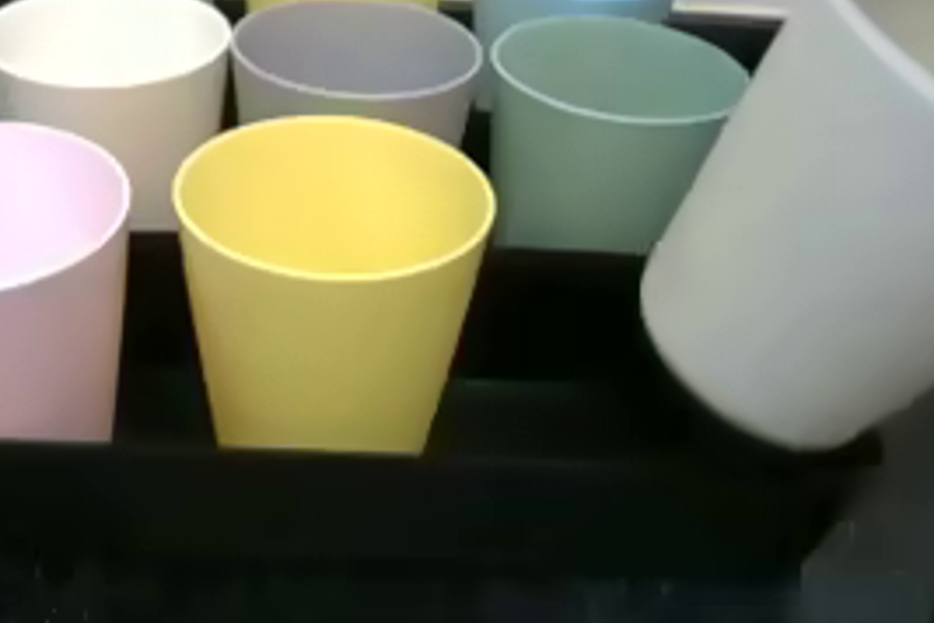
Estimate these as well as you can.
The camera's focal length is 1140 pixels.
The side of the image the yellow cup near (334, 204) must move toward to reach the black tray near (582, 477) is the right.
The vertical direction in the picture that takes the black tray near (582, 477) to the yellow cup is up.
